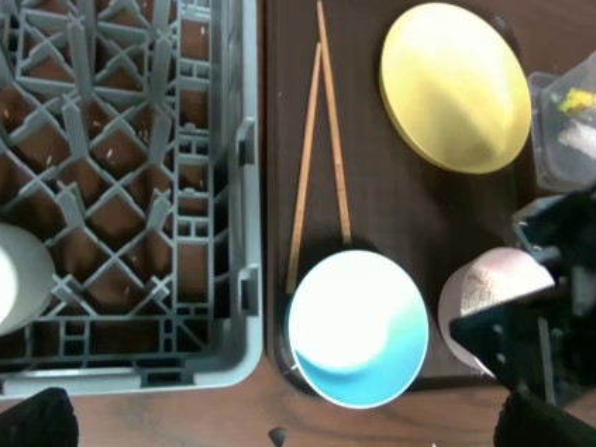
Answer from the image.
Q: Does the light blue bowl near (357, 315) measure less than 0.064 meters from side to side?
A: No.
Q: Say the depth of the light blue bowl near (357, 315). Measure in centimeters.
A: The depth is 39.3 centimeters.
